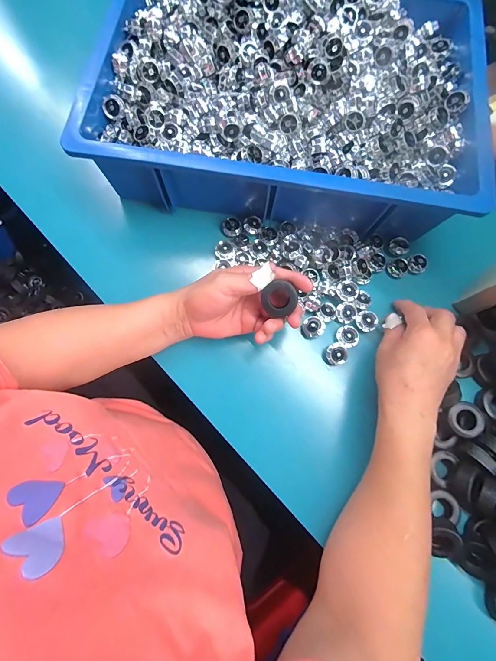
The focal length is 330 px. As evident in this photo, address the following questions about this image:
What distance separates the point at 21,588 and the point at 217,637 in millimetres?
137

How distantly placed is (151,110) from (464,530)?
1.889ft

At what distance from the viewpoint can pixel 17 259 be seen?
0.64 m

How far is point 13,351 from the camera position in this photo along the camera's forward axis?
1.039ft

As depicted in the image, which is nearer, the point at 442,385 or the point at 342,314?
the point at 442,385

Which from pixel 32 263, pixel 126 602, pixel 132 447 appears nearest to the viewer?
pixel 126 602

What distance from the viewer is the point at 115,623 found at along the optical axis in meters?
0.19

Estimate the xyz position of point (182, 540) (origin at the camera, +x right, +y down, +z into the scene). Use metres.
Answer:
(-0.050, 0.154, 0.260)

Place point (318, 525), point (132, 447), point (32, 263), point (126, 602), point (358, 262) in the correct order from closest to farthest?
point (126, 602)
point (132, 447)
point (318, 525)
point (358, 262)
point (32, 263)

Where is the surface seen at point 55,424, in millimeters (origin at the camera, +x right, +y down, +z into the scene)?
(-153, 71, 263)

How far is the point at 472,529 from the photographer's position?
1.199 feet

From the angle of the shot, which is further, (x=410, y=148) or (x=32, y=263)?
(x=32, y=263)

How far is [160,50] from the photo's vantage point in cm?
37.2

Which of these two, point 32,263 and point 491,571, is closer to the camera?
point 491,571

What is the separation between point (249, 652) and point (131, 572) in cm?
11.3

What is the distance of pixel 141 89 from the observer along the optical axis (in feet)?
1.19

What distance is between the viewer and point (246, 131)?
34.7cm

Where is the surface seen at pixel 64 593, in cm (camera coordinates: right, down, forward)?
(-9.8, 13.7, 18.6)

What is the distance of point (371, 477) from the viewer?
333mm

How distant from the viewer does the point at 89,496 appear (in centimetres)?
23.5

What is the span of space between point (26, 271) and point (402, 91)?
714mm

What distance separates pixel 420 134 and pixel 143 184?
1.148 feet

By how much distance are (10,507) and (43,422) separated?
7.2 centimetres
